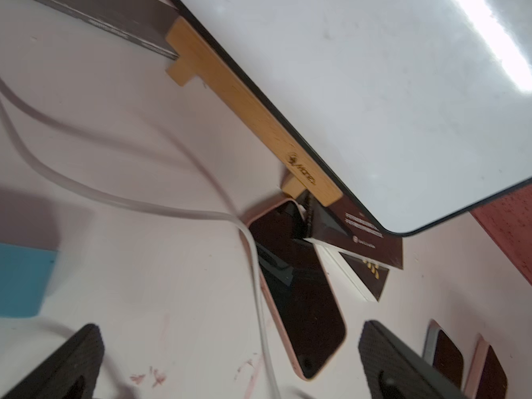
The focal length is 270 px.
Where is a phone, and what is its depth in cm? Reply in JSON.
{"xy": [302, 303], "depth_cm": 25.6}
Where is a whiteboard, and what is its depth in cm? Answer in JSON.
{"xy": [432, 59], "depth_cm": 18.8}
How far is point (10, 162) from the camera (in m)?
0.175
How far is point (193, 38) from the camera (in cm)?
19.8
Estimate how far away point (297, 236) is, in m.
0.267
